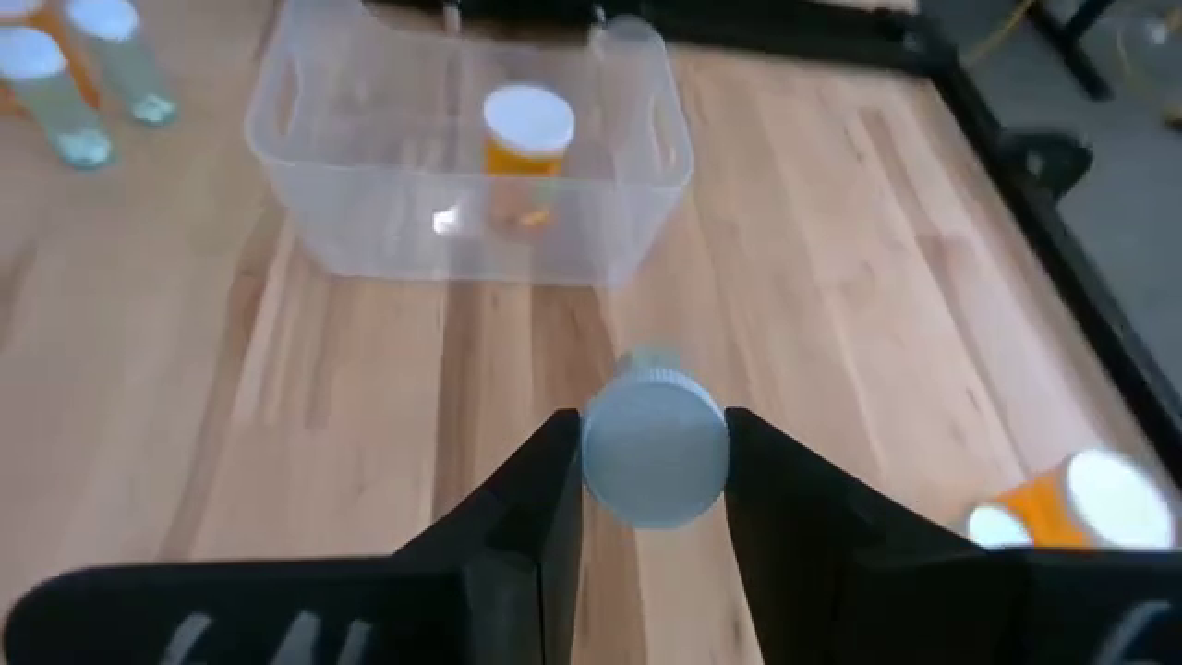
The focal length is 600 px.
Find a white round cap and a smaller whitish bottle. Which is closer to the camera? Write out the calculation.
White round cap: pixel (654, 423), depth ≈ 9.6 cm
Smaller whitish bottle: pixel (34, 67), depth ≈ 26.2 cm
Comparison: 9.6 < 26.2
Closer to the camera: white round cap
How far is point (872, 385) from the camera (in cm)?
33.2
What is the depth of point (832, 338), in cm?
34.3
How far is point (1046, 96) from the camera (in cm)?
236.5
